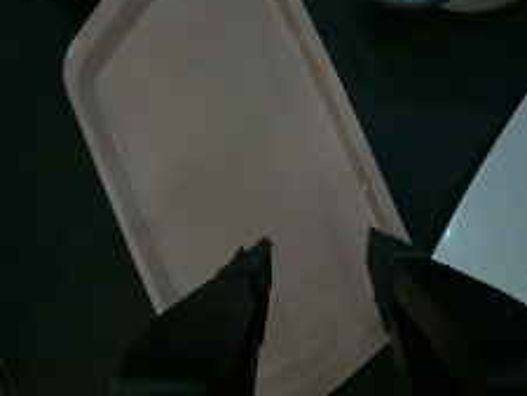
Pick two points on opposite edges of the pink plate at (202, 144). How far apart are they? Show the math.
True size ≈ 16.4 cm
Edge pixels: (118, 215), (351, 112)
Apparent size = √((351 − 118)² + (215 − 112)²) = 255 px
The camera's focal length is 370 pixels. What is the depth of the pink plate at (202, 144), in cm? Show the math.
Distance = focal length × true size ÷ apparent size = 370 × 16.4 ÷ 255 = 23.8 cm
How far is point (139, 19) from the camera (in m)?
0.253
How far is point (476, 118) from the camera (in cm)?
20.7
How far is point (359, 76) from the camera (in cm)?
22.2
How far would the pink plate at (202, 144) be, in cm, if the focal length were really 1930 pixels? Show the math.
Distance = focal length × true size ÷ apparent size = 1930 × 16.4 ÷ 255 = 124.1 cm
